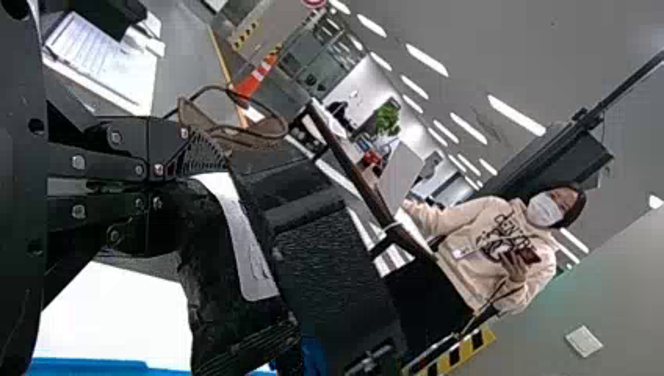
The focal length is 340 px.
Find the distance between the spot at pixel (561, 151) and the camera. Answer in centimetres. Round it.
Its depth is about 166 cm.

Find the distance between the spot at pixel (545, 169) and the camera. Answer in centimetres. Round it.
Its depth is about 170 cm.

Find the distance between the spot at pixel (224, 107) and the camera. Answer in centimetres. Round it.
Its depth is about 425 cm.

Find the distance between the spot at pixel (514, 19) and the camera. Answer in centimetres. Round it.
Its depth is about 315 cm.

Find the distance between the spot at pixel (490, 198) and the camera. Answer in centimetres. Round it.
Its depth is about 170 cm.

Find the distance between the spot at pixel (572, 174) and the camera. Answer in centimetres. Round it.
Its depth is about 167 cm.

